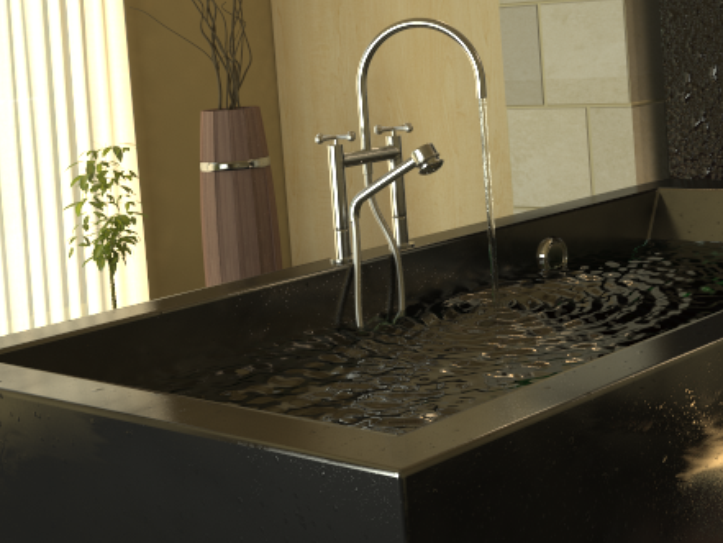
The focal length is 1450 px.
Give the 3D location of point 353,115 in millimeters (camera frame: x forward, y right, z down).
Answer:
(5317, -30, -570)

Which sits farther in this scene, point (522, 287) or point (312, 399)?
point (522, 287)

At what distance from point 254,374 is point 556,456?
2.91 feet

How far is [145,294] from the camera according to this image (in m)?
5.17

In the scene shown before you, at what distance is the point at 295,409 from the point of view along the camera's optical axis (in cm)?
222

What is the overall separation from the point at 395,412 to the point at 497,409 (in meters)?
0.48

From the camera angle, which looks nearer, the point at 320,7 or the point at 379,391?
the point at 379,391

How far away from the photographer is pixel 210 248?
4.54 m

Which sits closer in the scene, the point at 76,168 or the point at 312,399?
the point at 312,399

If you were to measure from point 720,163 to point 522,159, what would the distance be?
68 centimetres

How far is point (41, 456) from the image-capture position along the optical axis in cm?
197

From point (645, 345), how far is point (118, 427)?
2.25 ft

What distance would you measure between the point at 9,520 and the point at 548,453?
0.80 metres

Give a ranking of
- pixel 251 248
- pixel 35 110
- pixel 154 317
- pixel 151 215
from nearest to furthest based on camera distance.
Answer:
pixel 154 317 < pixel 251 248 < pixel 35 110 < pixel 151 215

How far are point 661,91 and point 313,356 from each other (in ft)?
6.51

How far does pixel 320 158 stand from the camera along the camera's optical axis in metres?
5.48

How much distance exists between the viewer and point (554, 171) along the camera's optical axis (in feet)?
14.1

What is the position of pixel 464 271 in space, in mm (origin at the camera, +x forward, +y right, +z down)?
(3039, 216, 0)

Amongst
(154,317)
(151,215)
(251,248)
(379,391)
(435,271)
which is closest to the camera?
(379,391)

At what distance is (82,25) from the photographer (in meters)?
4.91

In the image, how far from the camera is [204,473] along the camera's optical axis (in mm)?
1732

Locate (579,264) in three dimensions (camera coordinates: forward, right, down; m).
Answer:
(3.23, 0.49, -0.01)

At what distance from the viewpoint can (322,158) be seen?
5470 millimetres
